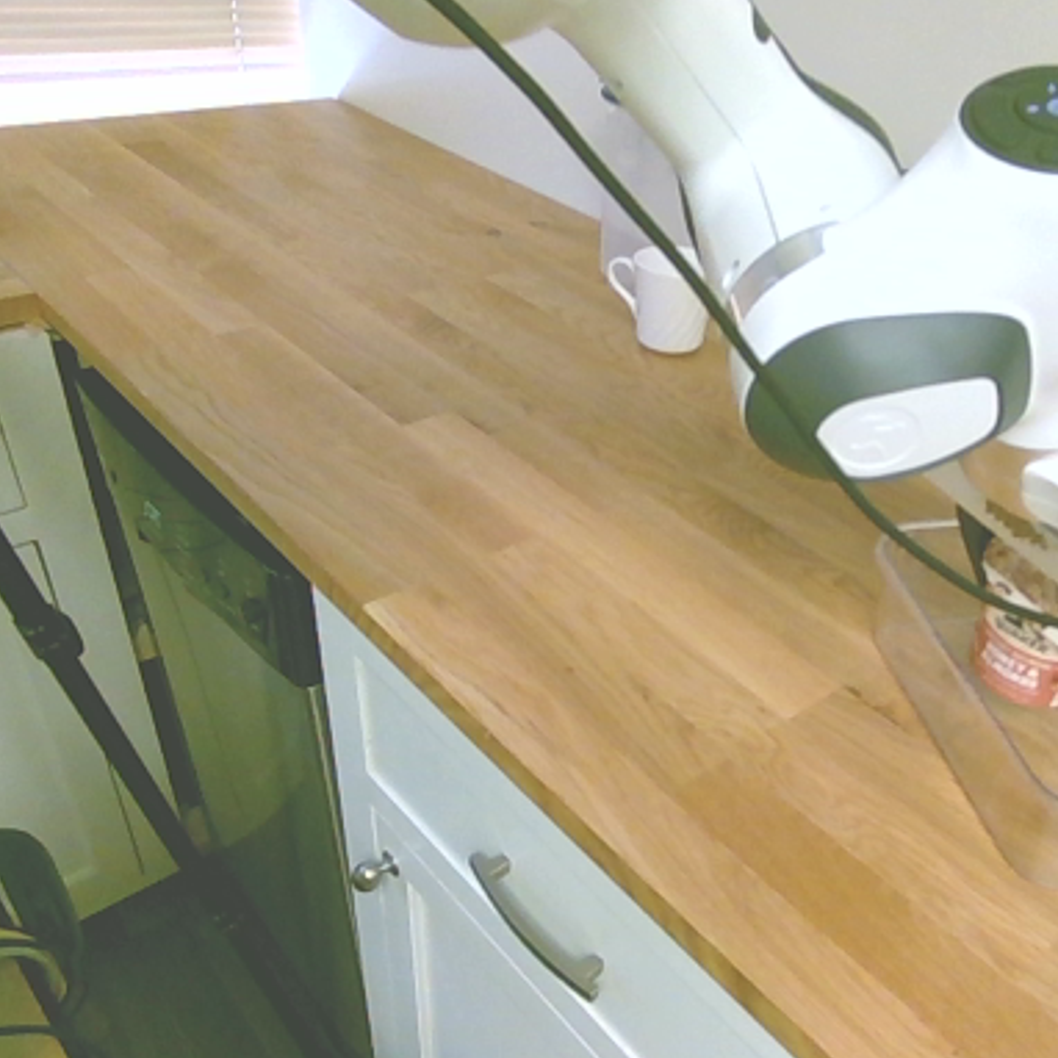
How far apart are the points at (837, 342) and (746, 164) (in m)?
0.111
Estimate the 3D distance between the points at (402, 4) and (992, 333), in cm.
22.0
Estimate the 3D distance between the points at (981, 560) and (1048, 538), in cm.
10.2
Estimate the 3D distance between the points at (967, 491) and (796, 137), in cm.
21.3
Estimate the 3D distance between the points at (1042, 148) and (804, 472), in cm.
14.0
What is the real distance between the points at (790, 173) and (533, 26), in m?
0.169
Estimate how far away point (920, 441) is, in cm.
41.4
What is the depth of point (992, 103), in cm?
37.4
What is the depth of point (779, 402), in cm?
40.5
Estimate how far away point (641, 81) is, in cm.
41.2
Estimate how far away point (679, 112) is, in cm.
42.7
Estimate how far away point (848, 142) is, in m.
0.448
